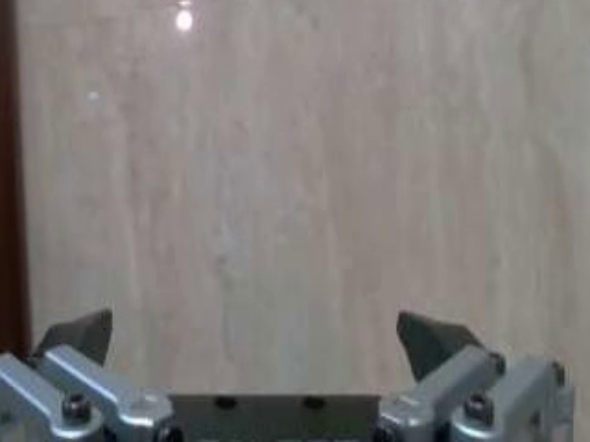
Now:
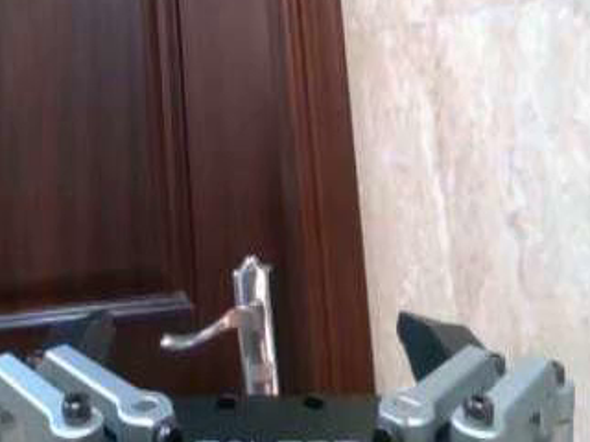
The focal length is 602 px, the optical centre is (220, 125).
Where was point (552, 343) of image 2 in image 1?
hidden
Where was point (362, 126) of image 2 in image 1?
[40, 146]
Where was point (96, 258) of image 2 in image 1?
out of view
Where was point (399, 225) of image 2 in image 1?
[80, 273]
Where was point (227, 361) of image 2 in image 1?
out of view
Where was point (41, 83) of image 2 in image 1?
out of view
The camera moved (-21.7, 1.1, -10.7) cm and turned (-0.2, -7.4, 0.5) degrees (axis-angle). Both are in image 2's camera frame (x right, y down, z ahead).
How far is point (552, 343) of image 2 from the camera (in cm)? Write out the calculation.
Match in image 1: hidden, so can't triangulate
Depth ≈ 54.6 cm
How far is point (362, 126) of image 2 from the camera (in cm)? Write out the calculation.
Match in image 1: (40, 146)
Lens distortion: small
With the camera's turn undone = (40, 146) rotated by (0.2, 7.4, -0.5) degrees = (122, 145)
Shift in x = 122 - 362 = -240 px
Pixels from centre = 122 - 220 = -98 px
Depth = (focal length × move right - pixels from centre × move ahead) / shift = (602 × (-21.7) - (-98) × (-10.7)) / (-240) = (-13063.4 - 1048.6) / (-240) = -14112 / (-240) = 58.8 cm
